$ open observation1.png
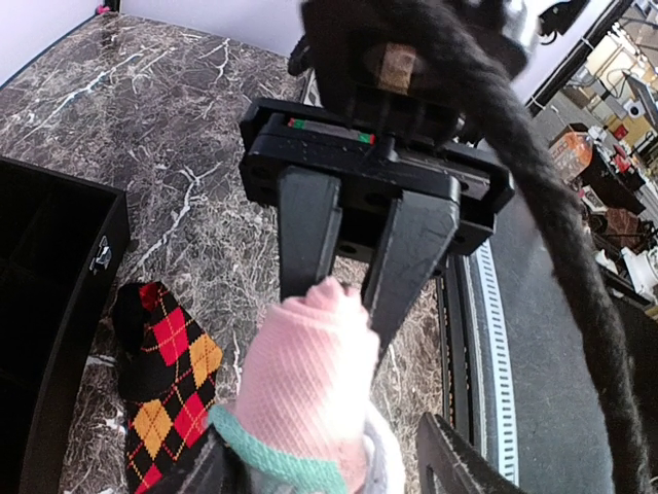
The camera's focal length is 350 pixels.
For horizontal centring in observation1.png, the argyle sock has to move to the right.
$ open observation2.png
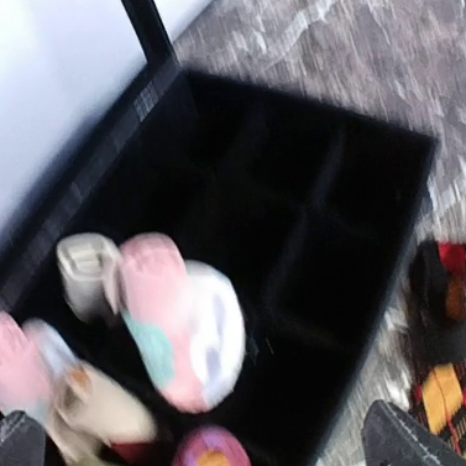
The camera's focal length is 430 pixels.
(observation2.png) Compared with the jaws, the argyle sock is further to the right in the image.
